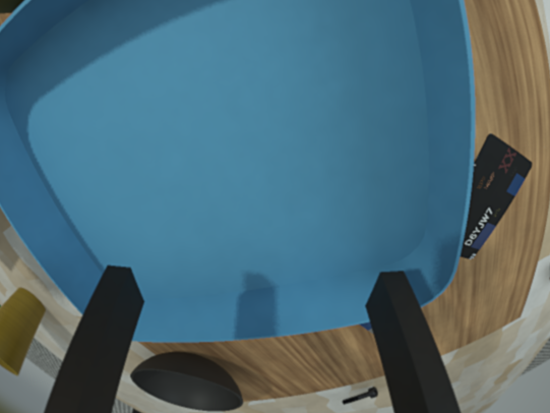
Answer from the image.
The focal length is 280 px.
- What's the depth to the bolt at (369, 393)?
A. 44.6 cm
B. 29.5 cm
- B
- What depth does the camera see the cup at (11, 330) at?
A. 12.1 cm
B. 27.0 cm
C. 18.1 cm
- C
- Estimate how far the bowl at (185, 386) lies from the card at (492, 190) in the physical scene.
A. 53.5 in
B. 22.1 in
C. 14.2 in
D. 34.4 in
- C
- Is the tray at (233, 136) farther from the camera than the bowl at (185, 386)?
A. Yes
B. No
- B
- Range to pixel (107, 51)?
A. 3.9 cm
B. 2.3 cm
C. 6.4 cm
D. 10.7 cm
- D
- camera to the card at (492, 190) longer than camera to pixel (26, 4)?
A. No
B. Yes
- B
